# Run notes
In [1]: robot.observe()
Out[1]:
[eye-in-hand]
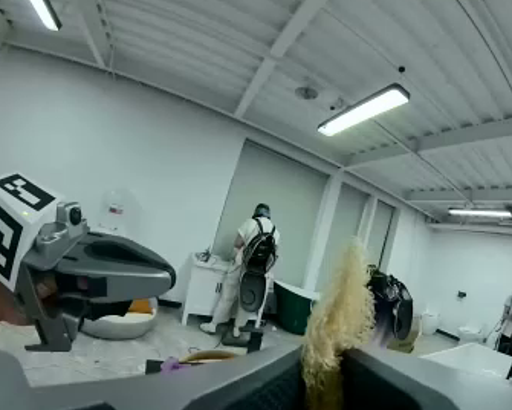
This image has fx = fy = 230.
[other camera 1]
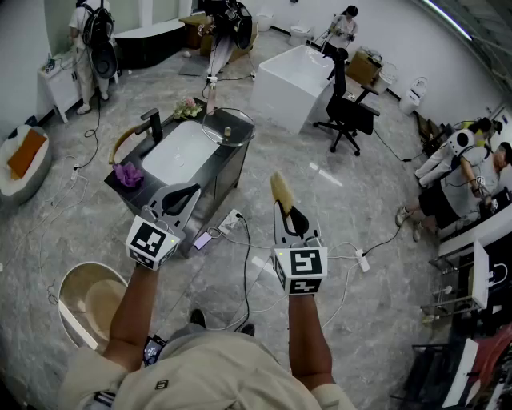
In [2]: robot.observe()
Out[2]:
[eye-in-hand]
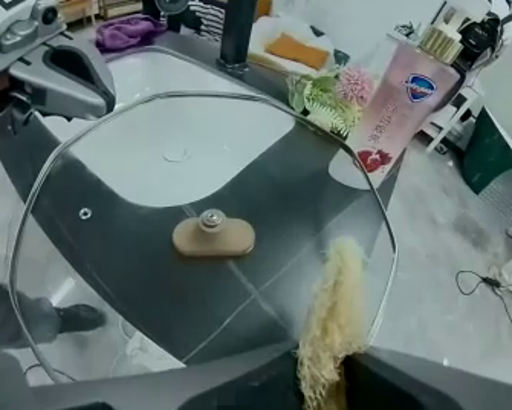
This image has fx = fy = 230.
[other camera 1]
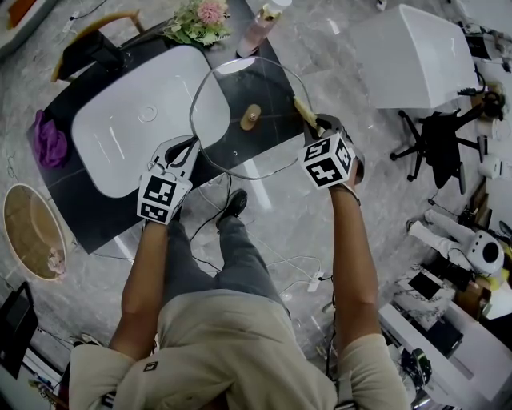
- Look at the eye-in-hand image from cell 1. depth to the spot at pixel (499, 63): 3.0 feet
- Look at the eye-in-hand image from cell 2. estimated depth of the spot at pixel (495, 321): 2.9 feet
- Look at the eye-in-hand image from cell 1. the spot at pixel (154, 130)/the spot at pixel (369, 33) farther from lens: The spot at pixel (154, 130)
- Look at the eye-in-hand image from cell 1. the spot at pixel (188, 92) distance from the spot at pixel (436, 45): 9.2 feet
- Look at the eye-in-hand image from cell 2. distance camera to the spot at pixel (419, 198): 4.9 feet
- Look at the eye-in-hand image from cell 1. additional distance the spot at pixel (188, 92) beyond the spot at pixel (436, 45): 6.1 feet
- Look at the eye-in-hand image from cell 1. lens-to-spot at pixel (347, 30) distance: 4.7 feet
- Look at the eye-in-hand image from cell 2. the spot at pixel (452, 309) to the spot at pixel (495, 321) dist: 1.5 feet
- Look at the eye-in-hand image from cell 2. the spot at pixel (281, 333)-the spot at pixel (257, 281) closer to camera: The spot at pixel (281, 333)
